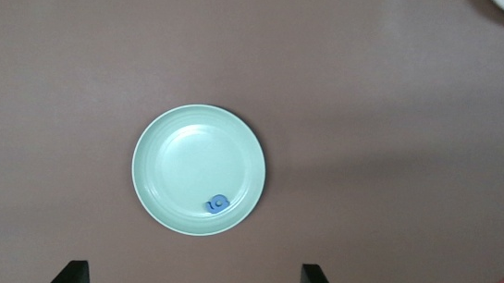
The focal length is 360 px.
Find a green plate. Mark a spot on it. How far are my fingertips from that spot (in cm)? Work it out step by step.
Where the fingertips would meet: pixel (195, 281), depth ≈ 16.4 cm
Green plate: pixel (198, 166), depth ≈ 55.6 cm
Forward = object depth - fingertip depth = 55.6 - 16.4 = 39.2 cm
Right of the fingertips ≈ -2.1 cm
Down from the fingertips ≈ -3.2 cm
Distance = sqrt(forward^2 + right^2 + down^2) = sqrt(39.2^2 + (-2.1)^2 + (-3.2)^2) = 39.4 cm
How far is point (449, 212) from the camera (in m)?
0.549
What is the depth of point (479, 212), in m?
0.547
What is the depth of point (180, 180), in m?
0.560
